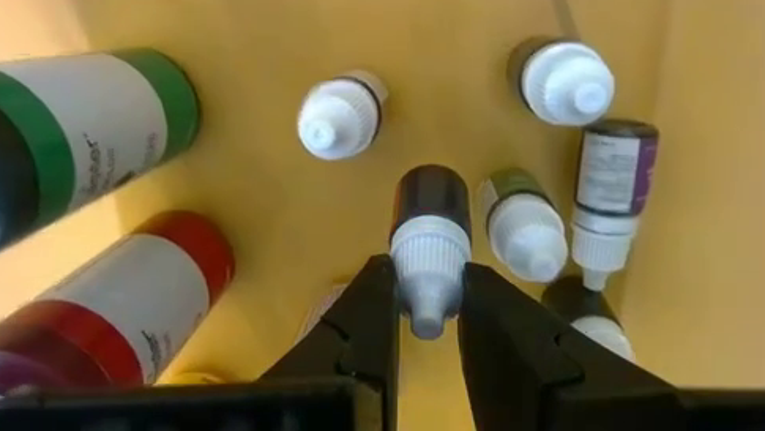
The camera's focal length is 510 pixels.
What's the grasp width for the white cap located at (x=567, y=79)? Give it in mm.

20

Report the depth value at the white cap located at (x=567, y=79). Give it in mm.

102

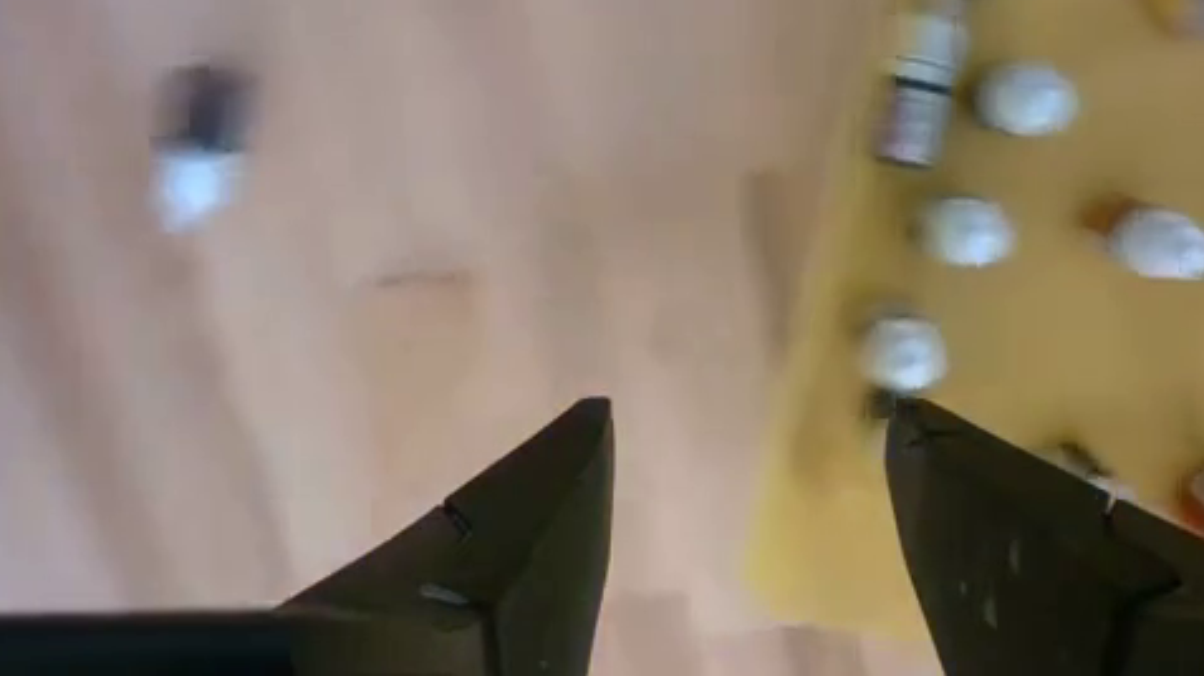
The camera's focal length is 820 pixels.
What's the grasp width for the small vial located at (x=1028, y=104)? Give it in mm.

18

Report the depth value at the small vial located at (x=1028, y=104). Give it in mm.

201

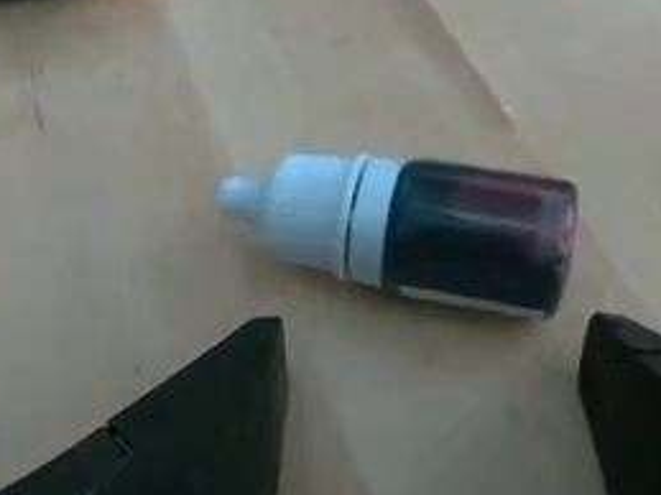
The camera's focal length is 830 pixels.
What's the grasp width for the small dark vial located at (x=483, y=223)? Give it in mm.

23

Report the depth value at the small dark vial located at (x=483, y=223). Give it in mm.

102

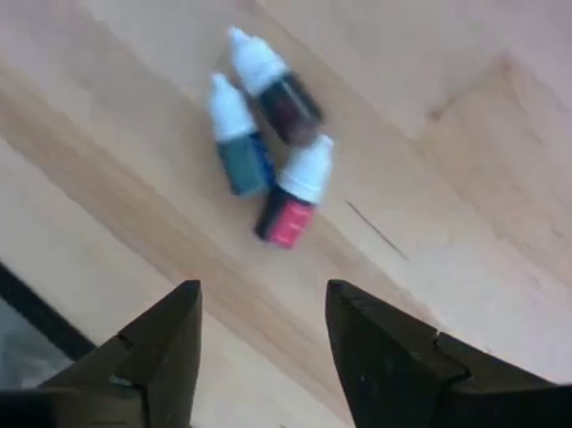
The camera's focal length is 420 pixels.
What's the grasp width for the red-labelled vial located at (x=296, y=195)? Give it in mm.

19

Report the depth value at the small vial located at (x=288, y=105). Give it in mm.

157

